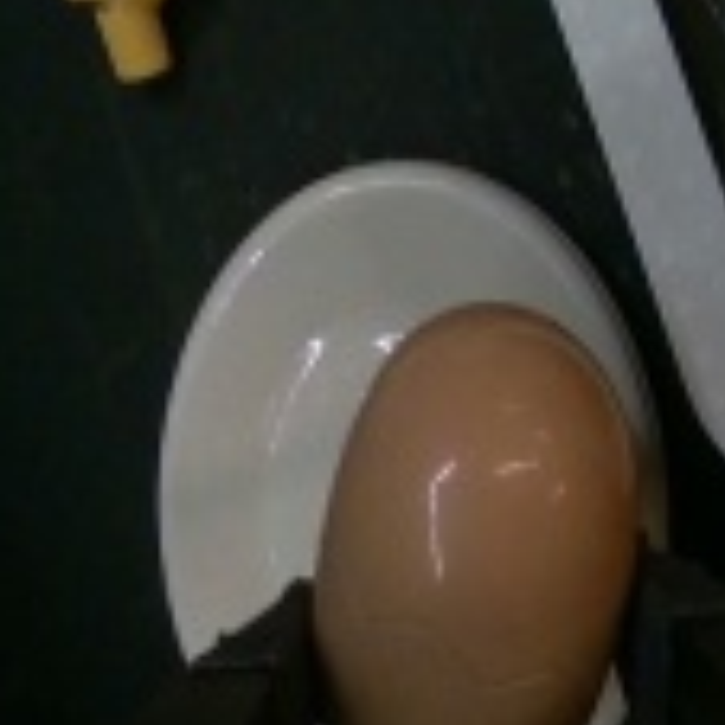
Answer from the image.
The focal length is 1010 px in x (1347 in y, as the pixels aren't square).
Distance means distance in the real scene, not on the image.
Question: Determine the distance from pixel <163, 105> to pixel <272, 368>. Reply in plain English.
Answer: From pixel <163, 105> to pixel <272, 368> it is 5.0 cm.

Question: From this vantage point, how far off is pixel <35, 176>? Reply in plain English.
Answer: The camera is separated from pixel <35, 176> by 22.0 cm.

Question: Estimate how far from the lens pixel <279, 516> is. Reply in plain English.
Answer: Pixel <279, 516> is at a depth of 19.0 cm.

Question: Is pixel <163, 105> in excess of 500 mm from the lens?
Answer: no

